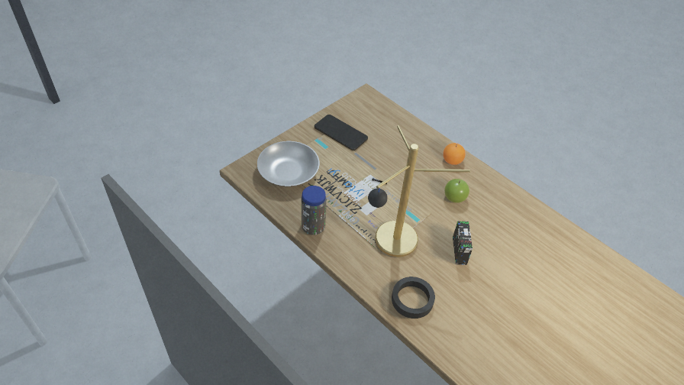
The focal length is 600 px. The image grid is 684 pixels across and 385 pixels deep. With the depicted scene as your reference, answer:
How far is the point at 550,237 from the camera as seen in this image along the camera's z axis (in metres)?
1.590

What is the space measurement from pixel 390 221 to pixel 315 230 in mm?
201

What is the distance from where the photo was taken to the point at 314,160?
1697 millimetres

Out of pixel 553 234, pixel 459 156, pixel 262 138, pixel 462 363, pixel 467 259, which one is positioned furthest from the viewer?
pixel 262 138

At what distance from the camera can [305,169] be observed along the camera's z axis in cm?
169.8

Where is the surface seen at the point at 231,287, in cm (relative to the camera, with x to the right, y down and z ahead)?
(-44.0, 37.9, 237.5)

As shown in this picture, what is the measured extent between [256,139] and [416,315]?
68.45 inches

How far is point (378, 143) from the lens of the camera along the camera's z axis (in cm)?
179.3

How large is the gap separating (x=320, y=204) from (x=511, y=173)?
5.406 ft

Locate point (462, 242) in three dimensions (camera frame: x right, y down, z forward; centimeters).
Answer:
(30.0, 12.4, 147.5)

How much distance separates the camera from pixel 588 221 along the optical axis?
268.8 centimetres

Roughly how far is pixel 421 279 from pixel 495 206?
348 millimetres

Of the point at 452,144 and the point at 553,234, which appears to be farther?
the point at 452,144

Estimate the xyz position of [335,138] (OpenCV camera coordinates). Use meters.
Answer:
(-0.019, -0.161, 1.784)

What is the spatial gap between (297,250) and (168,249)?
49.03 inches

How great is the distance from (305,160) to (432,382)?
0.994 metres

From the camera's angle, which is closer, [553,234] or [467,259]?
[467,259]

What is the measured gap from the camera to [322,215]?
4.932 ft

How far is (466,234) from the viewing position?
4.897ft

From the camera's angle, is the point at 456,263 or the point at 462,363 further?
the point at 456,263

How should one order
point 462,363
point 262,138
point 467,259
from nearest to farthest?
1. point 462,363
2. point 467,259
3. point 262,138

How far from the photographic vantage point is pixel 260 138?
2941 mm

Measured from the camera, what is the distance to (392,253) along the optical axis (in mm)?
1512
